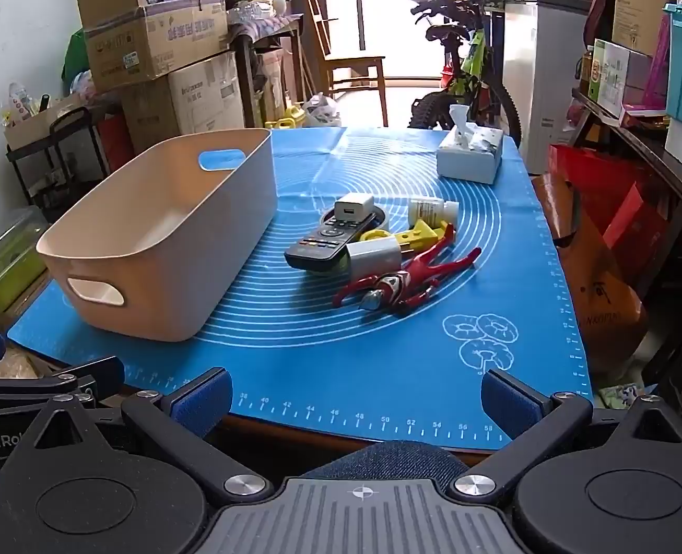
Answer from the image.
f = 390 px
Between the spot at 657,377 and the spot at 482,274, the one that lies farther from the camera is the spot at 657,377.
The spot at 615,266 and the spot at 136,198 differ in depth, and the closer of them is the spot at 136,198.
Between the spot at 92,68 and the spot at 241,41, the one more in the foreground is the spot at 92,68.
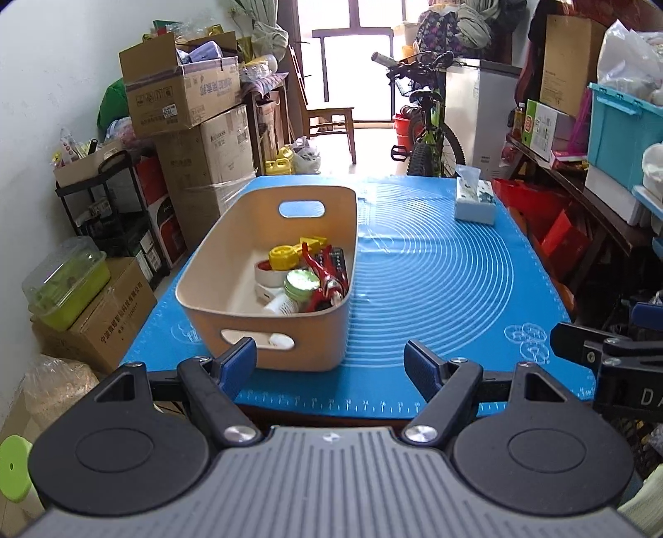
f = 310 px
Between the spot at 386,176 and the spot at 210,140, the one that lies farther from the camera is the spot at 210,140.
The spot at 299,132 and the spot at 332,81 differ in depth, and the closer of them is the spot at 299,132.
Between the spot at 348,28 and the spot at 257,143, the one more in the foreground is the spot at 257,143.
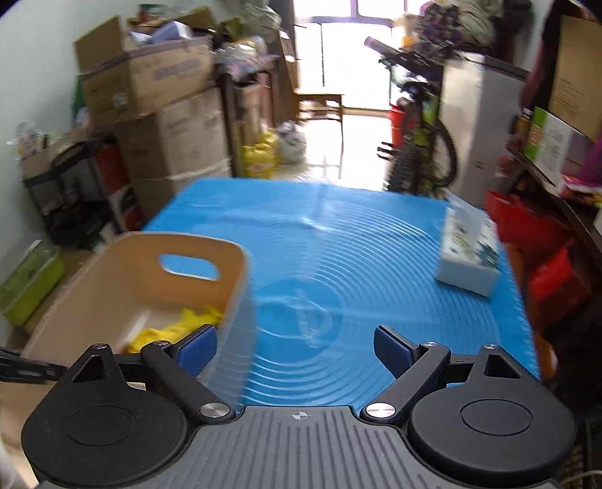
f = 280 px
Between the spot at 427,386 and the spot at 253,228, the one that lies farther from the camera is the spot at 253,228.
The spot at 263,165 and the spot at 320,278 differ in depth, and the closer of them is the spot at 320,278.
Between the spot at 476,128 and the spot at 307,344, the one more in the foreground is the spot at 307,344.
